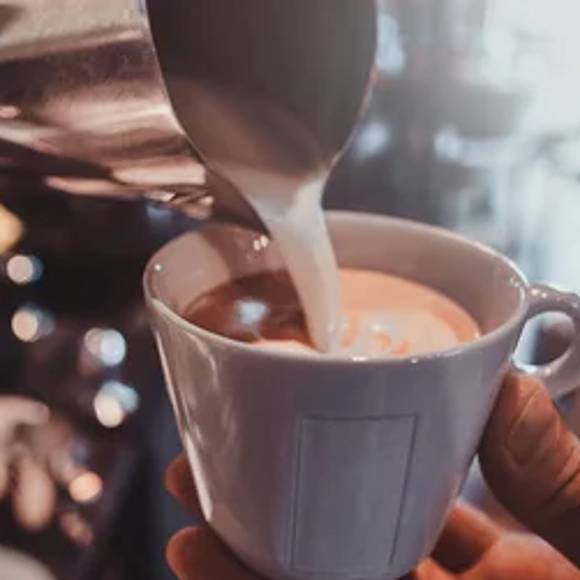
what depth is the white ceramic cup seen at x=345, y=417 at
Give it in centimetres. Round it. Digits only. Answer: 28
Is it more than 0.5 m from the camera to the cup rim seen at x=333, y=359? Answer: no
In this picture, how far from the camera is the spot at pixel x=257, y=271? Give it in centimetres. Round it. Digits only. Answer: 37
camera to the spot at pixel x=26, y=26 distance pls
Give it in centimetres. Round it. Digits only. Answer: 32
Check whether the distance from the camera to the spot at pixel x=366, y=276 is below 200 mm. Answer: no
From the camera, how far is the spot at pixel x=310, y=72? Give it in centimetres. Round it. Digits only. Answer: 36
